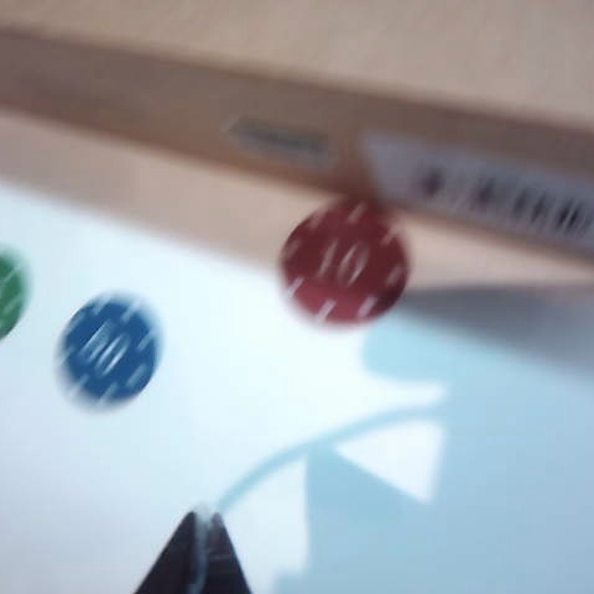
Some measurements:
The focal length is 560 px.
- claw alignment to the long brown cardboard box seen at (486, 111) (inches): right 1.9 / up 2.3
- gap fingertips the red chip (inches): 3.7
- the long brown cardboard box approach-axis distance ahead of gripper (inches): 1.5
